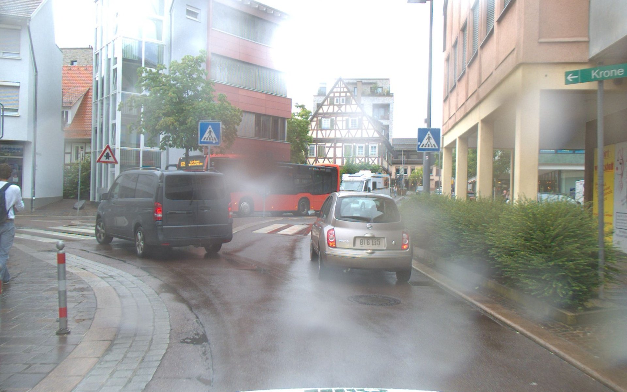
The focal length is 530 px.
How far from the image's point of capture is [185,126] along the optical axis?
1931 cm

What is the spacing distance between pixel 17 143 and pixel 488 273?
30.5ft

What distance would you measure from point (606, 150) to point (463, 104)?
4666mm

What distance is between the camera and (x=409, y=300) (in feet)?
28.3

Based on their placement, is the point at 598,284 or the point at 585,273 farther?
the point at 598,284

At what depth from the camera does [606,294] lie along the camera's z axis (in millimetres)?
6639

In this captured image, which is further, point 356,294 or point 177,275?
point 177,275

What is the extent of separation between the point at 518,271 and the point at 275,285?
12.3ft

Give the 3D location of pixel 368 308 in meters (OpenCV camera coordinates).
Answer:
(0.81, 1.79, 8.59)

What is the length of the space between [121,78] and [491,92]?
2296 centimetres

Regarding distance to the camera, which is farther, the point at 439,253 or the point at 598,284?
the point at 439,253

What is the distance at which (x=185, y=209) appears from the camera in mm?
10995

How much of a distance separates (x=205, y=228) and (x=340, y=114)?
163 feet

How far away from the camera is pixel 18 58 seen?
10.4m

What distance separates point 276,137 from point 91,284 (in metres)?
35.5

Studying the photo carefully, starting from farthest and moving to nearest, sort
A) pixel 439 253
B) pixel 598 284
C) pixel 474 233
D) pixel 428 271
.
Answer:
1. pixel 439 253
2. pixel 428 271
3. pixel 474 233
4. pixel 598 284

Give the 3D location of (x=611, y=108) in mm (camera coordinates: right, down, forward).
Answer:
(6364, -1747, 11463)

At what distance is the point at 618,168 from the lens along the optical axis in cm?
1192

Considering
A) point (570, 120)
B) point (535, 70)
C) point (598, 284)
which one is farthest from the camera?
point (570, 120)

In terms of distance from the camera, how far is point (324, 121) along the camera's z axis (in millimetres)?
60786

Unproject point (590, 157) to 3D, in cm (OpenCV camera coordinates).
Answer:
(685, -84, 1326)

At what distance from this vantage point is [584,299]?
633 centimetres

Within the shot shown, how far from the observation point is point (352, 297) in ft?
26.1
